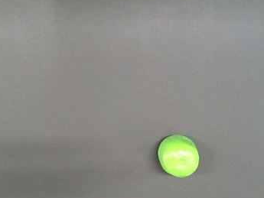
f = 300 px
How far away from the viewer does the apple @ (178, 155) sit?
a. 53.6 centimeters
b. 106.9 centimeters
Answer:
a.
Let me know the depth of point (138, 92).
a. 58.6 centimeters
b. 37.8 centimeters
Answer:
a.
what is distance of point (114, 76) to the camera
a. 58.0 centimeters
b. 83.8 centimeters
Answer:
a.
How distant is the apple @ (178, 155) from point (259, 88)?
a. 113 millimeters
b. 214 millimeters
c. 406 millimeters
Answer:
b.
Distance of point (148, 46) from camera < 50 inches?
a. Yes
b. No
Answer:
a.
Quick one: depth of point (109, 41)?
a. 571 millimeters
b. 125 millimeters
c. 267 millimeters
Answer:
a.
